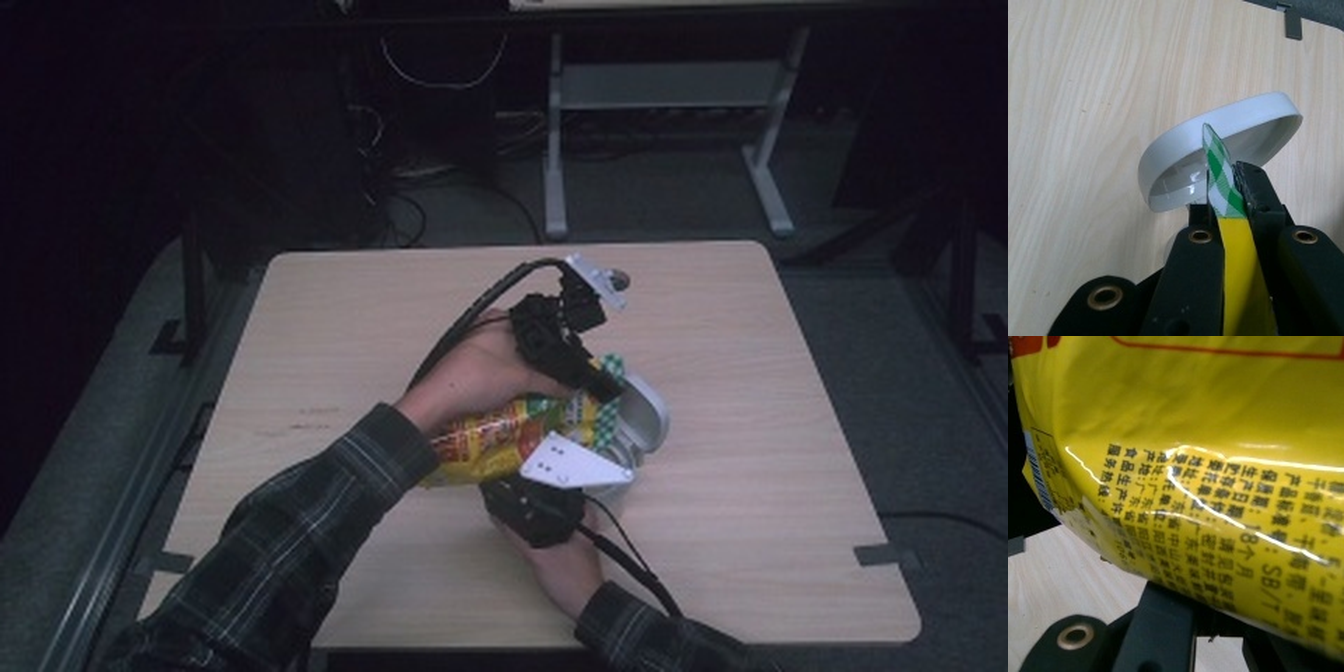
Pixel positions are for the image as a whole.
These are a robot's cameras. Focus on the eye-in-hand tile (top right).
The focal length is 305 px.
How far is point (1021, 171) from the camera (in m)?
0.26
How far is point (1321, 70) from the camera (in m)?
0.37
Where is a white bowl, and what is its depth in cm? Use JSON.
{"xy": [1218, 119], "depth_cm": 10.6}
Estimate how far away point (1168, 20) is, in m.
0.34
